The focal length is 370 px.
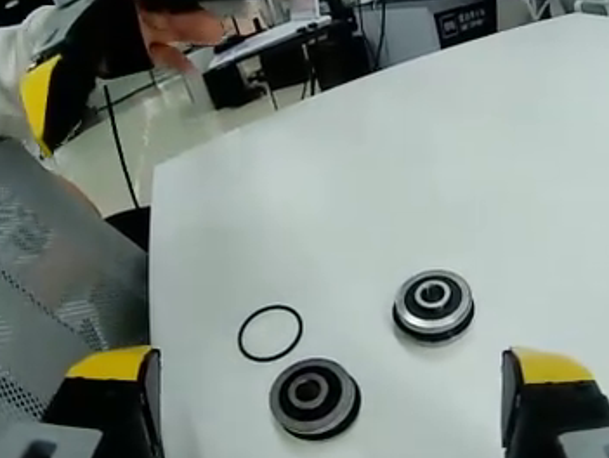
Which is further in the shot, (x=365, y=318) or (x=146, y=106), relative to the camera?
(x=146, y=106)

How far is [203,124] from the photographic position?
11.359 feet

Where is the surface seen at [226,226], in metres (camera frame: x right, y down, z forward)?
(-0.074, -0.002, 0.343)

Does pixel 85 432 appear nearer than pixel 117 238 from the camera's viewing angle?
Yes

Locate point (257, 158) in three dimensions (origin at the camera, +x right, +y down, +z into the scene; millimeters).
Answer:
(-59, -87, 451)

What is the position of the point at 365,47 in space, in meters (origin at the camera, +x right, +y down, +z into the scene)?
(0.433, -1.298, 2.387)

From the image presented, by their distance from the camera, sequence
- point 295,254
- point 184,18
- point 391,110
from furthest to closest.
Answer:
point 391,110
point 295,254
point 184,18

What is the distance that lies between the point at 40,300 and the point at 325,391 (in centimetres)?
21.3

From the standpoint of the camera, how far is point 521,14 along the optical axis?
172.6 centimetres

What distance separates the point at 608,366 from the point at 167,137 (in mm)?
3682

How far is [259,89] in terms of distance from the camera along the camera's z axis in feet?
12.351

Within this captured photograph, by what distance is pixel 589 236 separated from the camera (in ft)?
0.616

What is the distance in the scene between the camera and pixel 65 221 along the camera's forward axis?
0.917 feet

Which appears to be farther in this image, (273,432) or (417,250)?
(417,250)

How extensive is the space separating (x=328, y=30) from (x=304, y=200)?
54.2 cm

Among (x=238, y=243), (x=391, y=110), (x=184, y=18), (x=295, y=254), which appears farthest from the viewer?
(x=391, y=110)

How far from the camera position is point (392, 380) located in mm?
171

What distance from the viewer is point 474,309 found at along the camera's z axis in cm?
18.0

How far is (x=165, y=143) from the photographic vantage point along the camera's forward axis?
3267 millimetres

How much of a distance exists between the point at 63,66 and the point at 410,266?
0.723 feet

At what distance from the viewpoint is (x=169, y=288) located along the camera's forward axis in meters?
0.290

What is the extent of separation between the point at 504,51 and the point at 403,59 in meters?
1.826

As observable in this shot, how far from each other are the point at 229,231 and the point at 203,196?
9.8cm
